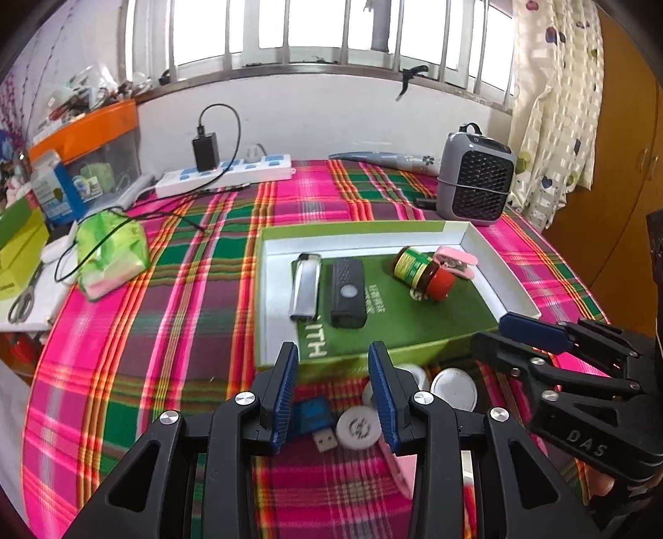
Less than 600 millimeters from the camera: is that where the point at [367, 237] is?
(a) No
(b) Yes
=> (b)
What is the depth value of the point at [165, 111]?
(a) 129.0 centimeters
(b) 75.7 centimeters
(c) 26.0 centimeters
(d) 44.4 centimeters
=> (d)
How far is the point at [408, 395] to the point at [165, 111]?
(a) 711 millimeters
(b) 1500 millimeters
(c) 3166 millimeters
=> (a)
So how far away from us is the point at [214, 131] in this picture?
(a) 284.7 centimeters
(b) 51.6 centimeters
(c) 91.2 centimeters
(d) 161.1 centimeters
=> (b)
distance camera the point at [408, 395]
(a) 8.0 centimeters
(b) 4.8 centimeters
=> (a)
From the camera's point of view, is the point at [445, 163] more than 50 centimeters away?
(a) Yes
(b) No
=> (b)
